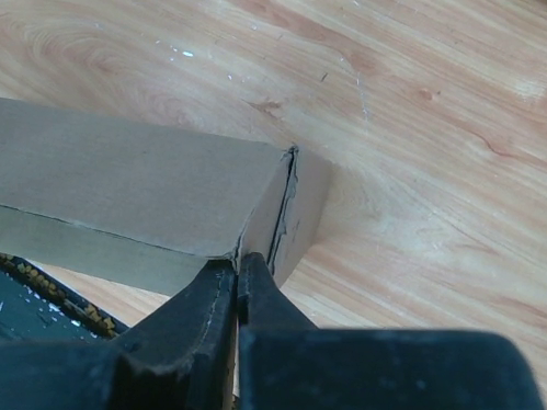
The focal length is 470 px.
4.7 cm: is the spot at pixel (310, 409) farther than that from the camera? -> No
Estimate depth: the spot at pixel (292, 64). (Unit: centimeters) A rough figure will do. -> 34 cm
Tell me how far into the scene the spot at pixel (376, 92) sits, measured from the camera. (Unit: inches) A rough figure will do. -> 13 in
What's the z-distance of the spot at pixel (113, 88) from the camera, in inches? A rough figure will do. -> 14 in
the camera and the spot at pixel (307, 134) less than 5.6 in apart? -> No
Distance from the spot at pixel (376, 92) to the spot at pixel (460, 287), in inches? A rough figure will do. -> 6 in
